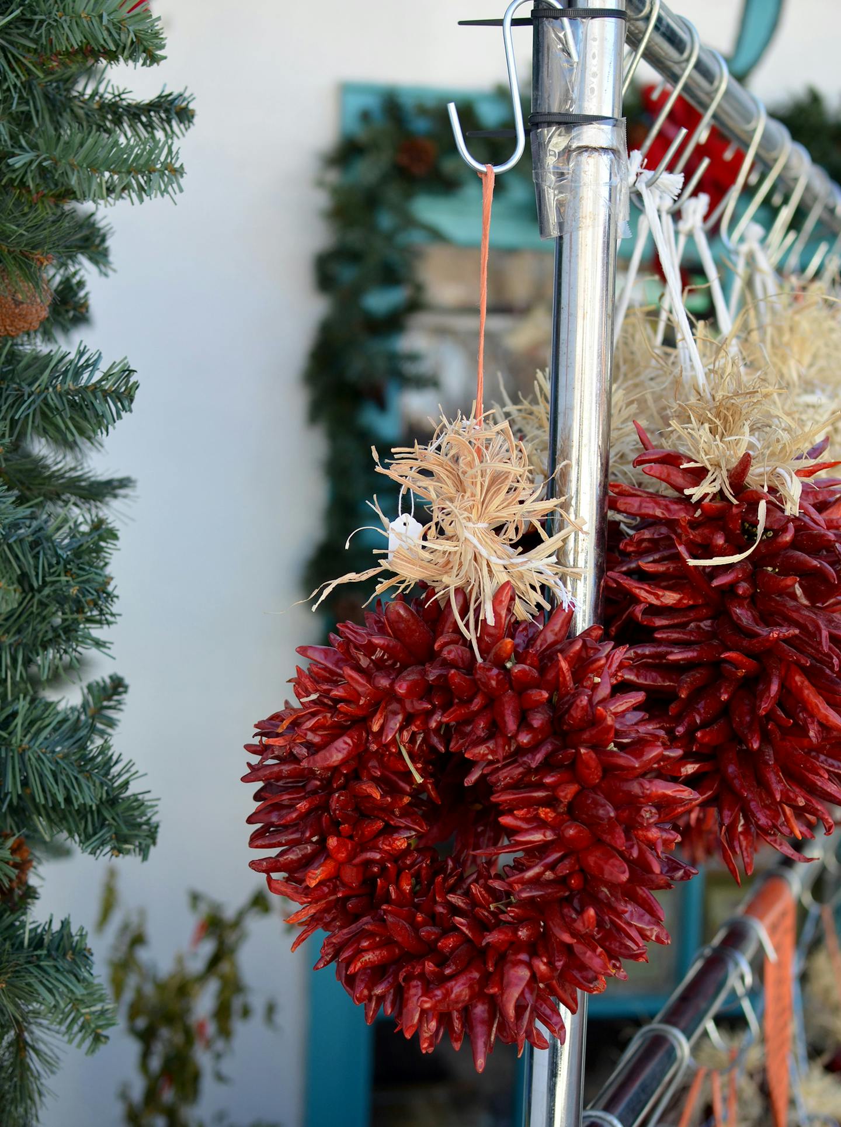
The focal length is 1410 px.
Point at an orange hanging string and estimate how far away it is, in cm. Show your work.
Pixel: (483, 284)
Endpoints: (479, 419), (487, 165)
Size in pixels = √((487 − 479)² + (419 − 165)²) = 254 px
Real size ≈ 15.0 cm
Distance = focal length × real size / size in pixels = 1410 × 15.0 / 254 = 83.3 cm
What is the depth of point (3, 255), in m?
0.909
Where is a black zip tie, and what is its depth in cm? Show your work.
Pixel: (548, 15)
Endpoints: (458, 24), (625, 13)
Size in pixels = √((625 − 458)² + (24 − 13)²) = 167 px
Real size ≈ 10.1 cm
Distance = focal length × real size / size in pixels = 1410 × 10.1 / 167 = 85.3 cm
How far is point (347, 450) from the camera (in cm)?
248.5
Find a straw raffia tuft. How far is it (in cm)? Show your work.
Pixel: (471, 523)
Endpoints: (417, 442), (522, 618)
Size in pixels = √((522 − 417)² + (618 − 442)²) = 205 px
Real size ≈ 12.0 cm
Distance = focal length × real size / size in pixels = 1410 × 12.0 / 205 = 82.5 cm
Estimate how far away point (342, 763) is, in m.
0.809
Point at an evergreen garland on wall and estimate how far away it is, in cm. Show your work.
Pixel: (372, 304)
Endpoints: (327, 611), (407, 106)
Size in pixels = √((407 − 327)² + (611 − 106)²) = 511 px
Real size ≈ 88.8 cm
Distance = focal length × real size / size in pixels = 1410 × 88.8 / 511 = 245.0 cm
